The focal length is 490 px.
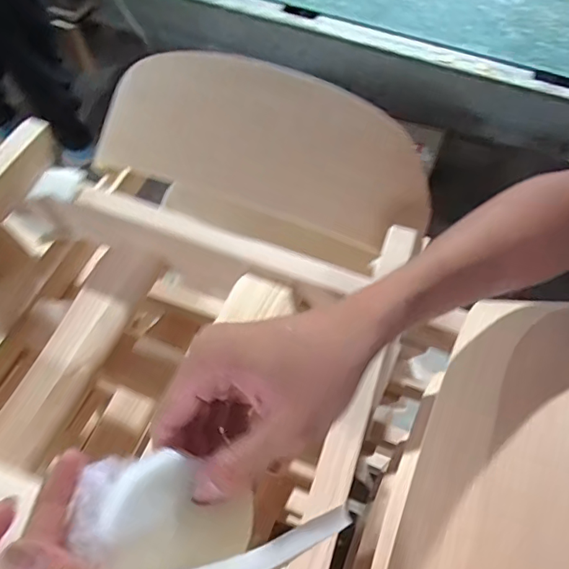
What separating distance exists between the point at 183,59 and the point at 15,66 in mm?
1285

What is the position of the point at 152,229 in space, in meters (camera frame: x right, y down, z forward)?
(-0.164, -0.068, 0.612)

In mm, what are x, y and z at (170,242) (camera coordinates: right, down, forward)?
(-143, -53, 620)

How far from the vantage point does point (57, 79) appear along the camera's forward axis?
5.439 feet

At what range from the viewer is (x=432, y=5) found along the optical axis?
1.438m

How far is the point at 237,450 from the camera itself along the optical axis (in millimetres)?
226

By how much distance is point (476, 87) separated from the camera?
1.265 m

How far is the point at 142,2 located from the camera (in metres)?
1.618

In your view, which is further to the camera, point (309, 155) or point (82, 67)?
point (82, 67)

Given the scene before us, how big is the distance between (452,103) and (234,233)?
101.3cm

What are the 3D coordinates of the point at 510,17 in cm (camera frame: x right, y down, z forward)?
(63.3, -74.8, 138.3)

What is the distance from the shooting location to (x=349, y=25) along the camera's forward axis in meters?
1.391

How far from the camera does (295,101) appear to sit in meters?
0.576

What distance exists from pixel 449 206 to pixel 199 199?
1.358m

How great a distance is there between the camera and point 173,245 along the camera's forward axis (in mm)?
623

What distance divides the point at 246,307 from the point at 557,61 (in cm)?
119.4

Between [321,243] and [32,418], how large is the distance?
1.244ft

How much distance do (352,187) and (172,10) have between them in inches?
53.43

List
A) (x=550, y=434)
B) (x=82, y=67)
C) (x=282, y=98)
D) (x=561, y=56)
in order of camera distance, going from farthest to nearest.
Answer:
1. (x=82, y=67)
2. (x=561, y=56)
3. (x=282, y=98)
4. (x=550, y=434)

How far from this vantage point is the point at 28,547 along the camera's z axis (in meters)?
0.190

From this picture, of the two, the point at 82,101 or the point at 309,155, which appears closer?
the point at 309,155

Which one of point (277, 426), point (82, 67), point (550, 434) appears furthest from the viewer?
point (82, 67)

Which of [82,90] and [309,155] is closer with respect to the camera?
[309,155]
